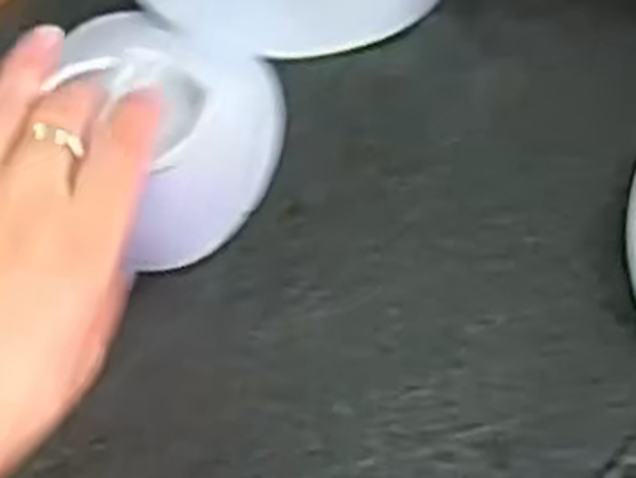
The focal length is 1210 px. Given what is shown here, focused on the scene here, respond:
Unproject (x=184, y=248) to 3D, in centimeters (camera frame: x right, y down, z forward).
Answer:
(-5.3, 0.4, 48.4)

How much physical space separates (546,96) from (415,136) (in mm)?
67

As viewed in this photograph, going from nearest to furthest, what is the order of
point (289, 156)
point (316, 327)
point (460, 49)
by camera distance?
1. point (316, 327)
2. point (289, 156)
3. point (460, 49)

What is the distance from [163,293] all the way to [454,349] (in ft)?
0.377

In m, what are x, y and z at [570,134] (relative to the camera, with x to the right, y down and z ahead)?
(0.112, -0.047, 0.546)

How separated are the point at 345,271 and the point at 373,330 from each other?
0.102ft

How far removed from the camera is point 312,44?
0.568 meters

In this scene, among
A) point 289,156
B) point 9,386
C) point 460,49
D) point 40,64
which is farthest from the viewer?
point 460,49

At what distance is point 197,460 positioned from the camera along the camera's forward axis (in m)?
0.432

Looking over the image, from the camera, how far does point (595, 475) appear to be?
0.434 meters

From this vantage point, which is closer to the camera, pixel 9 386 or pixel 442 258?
pixel 9 386

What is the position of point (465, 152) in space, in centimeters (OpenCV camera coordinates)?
(6.5, -3.8, 53.9)

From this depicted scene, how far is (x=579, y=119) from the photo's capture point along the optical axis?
55.1 centimetres

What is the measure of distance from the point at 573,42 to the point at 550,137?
0.067 metres

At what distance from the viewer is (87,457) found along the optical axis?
43.0cm

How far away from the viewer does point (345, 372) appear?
0.462 meters

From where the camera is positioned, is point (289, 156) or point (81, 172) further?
point (289, 156)

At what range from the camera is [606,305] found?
0.481m

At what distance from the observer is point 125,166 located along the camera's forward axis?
0.403 m

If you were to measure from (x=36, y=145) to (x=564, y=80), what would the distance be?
0.275m

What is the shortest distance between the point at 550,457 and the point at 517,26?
239 mm

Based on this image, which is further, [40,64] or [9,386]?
[40,64]

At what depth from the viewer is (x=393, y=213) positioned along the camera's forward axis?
0.514 m
